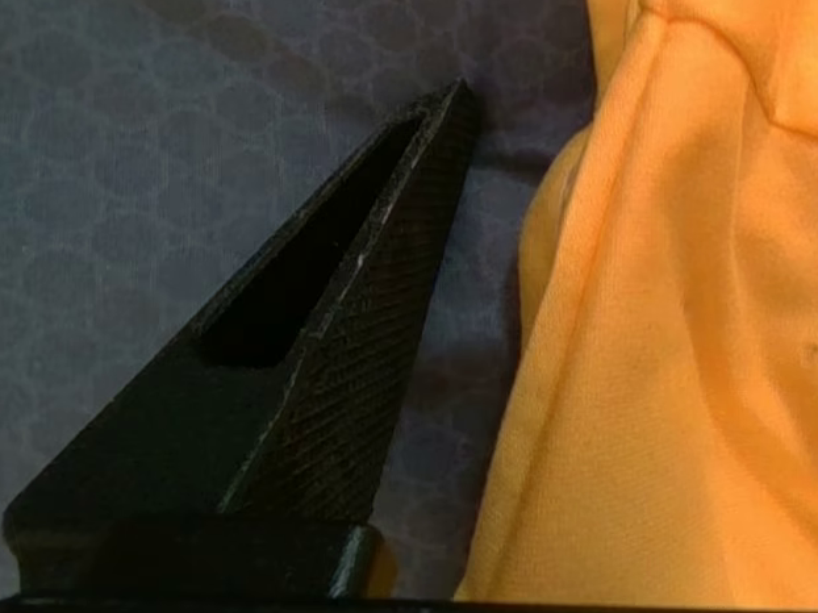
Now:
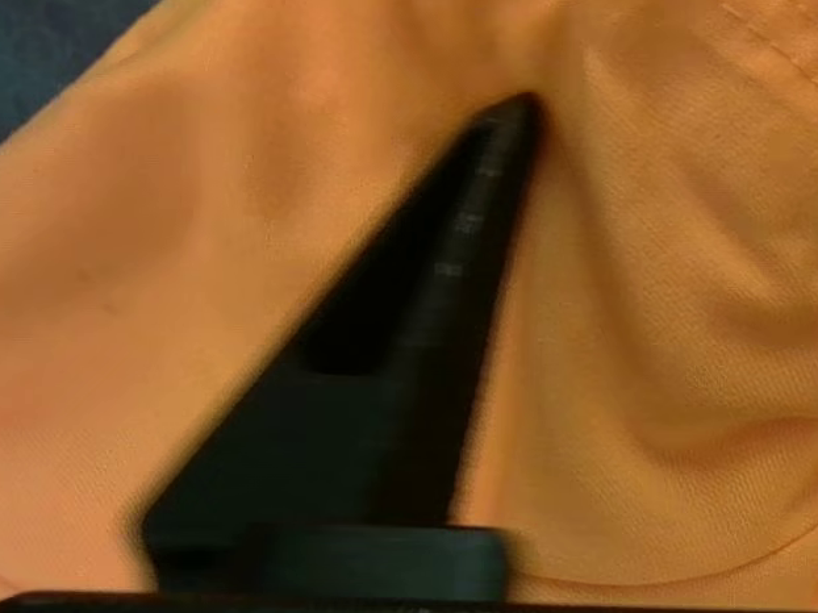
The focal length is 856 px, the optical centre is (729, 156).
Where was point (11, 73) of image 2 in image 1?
out of view
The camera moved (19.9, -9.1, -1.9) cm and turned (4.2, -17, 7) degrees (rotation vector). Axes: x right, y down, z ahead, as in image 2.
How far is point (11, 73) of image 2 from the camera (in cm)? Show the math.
Match in image 1: out of view, so can't triangulate
Depth: about 14.4 cm
